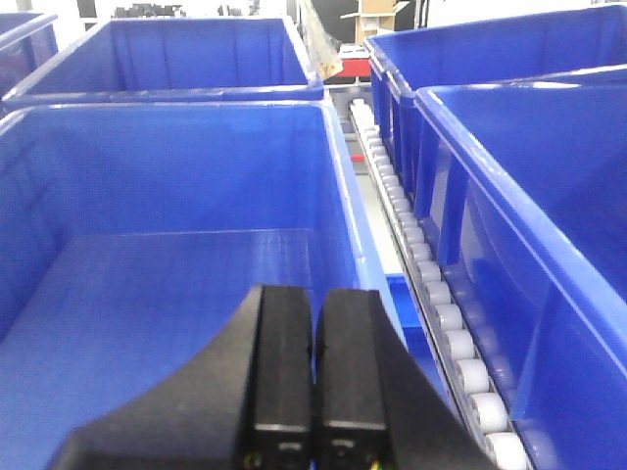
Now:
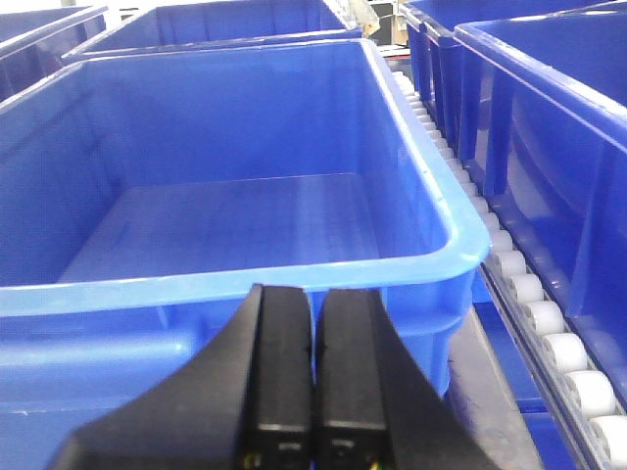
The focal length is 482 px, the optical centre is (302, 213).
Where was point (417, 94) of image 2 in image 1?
[378, 128]
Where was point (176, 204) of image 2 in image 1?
[124, 259]
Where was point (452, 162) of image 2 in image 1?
[407, 216]
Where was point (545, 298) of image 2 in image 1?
[490, 389]
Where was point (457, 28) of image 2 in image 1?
[417, 93]
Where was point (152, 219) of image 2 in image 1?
[97, 279]
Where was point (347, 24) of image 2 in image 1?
[309, 78]
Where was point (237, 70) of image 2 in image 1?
[193, 126]
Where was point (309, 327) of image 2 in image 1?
on the gripper
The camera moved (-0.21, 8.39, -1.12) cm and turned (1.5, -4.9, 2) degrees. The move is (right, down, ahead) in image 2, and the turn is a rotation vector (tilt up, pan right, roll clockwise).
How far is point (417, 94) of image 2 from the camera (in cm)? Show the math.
In image 1: (378, 128)
Lens distortion: small
With the camera's turn undone = (378, 128) rotated by (-1.5, 4.9, -2) degrees = (418, 136)
Parallax in y = 136 − 94 = 42 px
Pixels from centre = 136 − 213 = -77 px
Depth = (focal length × move down − pixels from centre × move ahead) / parallax = (482 × 8.39 − (-77) × (-1.12)) / 42 = (4043.98 − 86.24) / 42 = 3957.74 / 42 = 94.2 cm
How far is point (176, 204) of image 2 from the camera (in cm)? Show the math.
In image 1: (124, 259)
Lens distortion: small
With the camera's turn undone = (124, 259) rotated by (-1.5, 4.9, -2) degrees = (171, 276)
Parallax in y = 276 − 204 = 72 px
Pixels from centre = 276 − 213 = 63 px
Depth = (focal length × move down − pixels from centre × move ahead) / parallax = (482 × 8.39 − 63 × (-1.12)) / 72 = (4043.98 − (-70.56)) / 72 = 4114.54 / 72 = 57.1 cm
